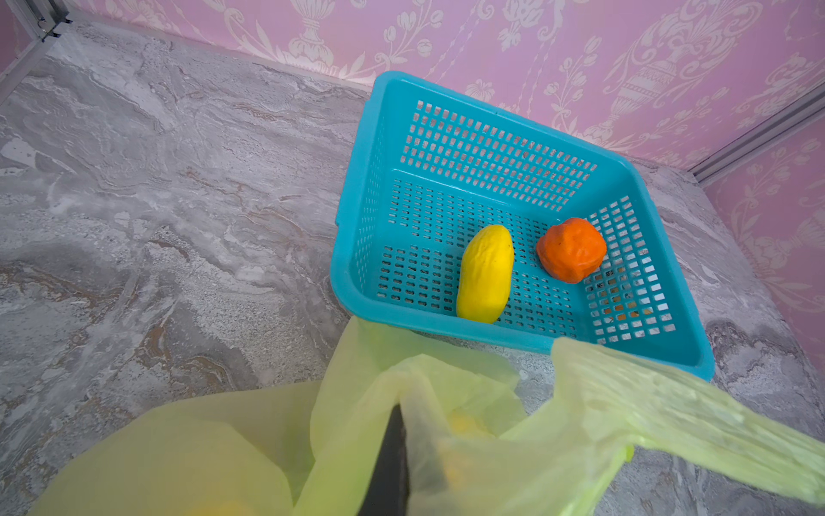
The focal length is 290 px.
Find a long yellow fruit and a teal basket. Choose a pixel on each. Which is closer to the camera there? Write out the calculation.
Long yellow fruit: at (485, 280), depth ≈ 30.0 cm
Teal basket: at (456, 167), depth ≈ 39.3 cm
Compare the depths: 30.0 < 39.3
Closer: long yellow fruit
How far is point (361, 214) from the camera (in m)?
0.237
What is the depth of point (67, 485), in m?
0.185
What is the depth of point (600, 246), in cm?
33.9
